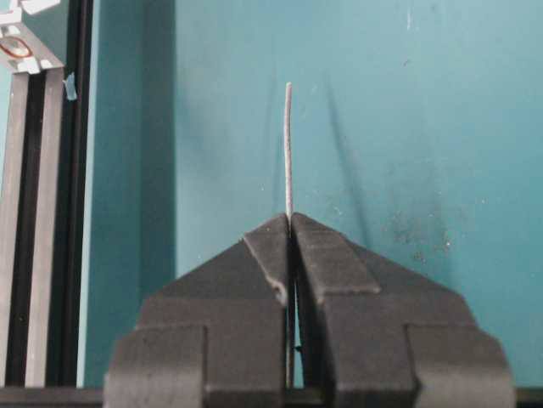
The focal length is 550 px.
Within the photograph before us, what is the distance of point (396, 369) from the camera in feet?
0.231

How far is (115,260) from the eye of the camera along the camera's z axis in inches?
8.20

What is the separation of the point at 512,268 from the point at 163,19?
6.70 inches

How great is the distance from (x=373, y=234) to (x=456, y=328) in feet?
0.403

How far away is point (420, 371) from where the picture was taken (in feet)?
0.229

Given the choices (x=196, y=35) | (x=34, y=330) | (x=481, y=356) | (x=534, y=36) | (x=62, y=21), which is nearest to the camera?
(x=481, y=356)

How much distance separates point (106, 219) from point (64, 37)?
68 millimetres

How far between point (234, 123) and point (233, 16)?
4.9 centimetres

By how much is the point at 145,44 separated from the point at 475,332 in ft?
0.645

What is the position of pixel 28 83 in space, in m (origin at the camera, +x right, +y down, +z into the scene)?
(-0.083, -0.044, 0.190)

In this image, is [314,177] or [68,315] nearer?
[68,315]

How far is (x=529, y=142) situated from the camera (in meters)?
0.200

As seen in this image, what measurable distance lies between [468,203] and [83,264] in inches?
5.65

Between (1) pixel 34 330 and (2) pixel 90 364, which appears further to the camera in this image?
(2) pixel 90 364

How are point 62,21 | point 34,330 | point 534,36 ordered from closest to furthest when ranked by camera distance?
point 34,330 → point 62,21 → point 534,36

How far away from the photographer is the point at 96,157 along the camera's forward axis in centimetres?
22.1

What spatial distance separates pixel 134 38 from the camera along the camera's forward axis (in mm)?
234

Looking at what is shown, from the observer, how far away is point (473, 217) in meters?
0.196

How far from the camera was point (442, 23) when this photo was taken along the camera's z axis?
218 mm

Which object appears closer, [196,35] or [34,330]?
[34,330]

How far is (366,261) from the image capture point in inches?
4.09

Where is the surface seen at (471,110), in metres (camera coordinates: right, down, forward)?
(0.076, -0.038, 0.207)

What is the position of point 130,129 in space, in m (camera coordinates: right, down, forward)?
(-0.056, -0.033, 0.223)
